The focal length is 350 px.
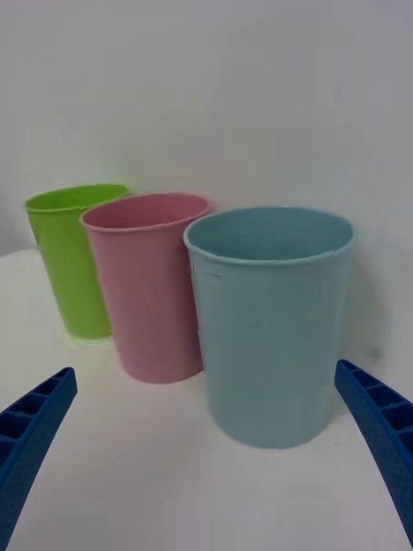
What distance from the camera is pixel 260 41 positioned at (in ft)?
1.191

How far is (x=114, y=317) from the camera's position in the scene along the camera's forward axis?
1.491 ft

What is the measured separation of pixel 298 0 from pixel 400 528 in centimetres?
48.5

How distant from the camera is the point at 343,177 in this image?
1.193ft

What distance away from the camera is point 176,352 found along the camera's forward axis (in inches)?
17.69

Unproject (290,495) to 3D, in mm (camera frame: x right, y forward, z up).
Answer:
(79, 322, -206)

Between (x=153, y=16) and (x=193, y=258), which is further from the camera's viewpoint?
(x=153, y=16)

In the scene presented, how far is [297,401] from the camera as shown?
33.9cm

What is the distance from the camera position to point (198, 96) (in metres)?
0.434

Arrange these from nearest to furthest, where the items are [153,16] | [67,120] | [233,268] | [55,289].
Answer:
[233,268] → [153,16] → [55,289] → [67,120]

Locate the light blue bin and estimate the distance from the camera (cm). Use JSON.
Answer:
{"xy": [274, 335], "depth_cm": 30.1}

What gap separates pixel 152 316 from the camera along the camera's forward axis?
0.421 m

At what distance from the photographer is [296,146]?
38.2cm

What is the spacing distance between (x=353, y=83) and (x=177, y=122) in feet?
0.755

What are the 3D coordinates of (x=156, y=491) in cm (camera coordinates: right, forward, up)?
(-4.9, 33.4, -21.1)

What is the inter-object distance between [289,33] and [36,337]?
565 mm

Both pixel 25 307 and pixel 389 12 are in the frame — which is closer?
pixel 389 12

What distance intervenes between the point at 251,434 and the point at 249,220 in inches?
9.28
